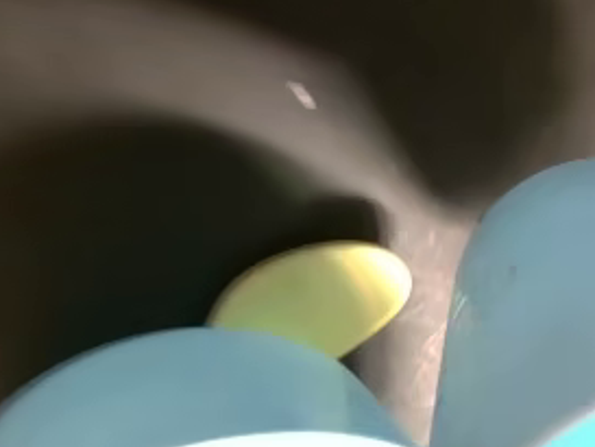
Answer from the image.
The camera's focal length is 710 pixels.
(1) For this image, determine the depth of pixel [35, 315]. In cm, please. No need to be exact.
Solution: 18 centimetres.
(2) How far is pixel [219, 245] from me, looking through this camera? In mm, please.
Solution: 177 millimetres.
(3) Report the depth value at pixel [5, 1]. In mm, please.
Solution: 153 millimetres.
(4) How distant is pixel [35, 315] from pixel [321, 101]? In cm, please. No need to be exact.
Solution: 8 centimetres.
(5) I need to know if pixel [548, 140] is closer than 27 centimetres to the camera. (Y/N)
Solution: Y.
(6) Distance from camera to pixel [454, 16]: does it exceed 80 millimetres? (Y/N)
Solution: Y.
